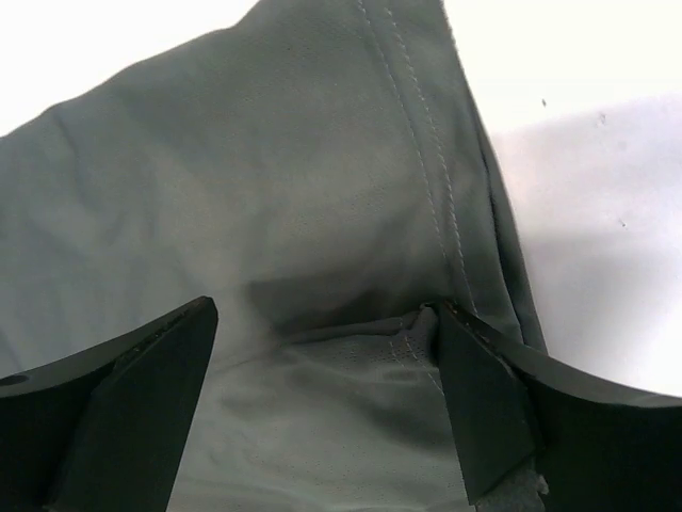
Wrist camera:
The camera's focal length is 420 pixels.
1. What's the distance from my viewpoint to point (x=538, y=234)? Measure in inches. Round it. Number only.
5
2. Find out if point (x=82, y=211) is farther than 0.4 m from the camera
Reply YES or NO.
NO
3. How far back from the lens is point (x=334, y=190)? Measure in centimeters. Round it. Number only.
14
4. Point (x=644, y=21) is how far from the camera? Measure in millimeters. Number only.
107
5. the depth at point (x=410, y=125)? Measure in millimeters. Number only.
130
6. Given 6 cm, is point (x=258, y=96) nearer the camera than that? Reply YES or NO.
NO
